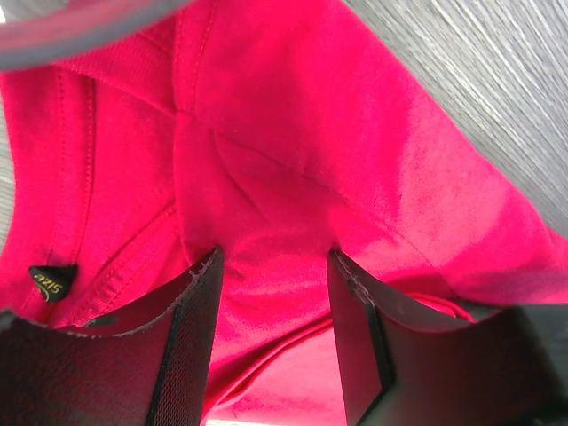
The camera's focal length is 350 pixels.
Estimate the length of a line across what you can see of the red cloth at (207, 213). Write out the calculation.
Real size: about 24.3 cm
Endpoints: (15, 213), (537, 213)
Size in the image = 537 - 15 = 522 px
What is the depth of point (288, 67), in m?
0.118
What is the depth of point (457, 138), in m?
0.155
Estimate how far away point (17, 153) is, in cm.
11.0
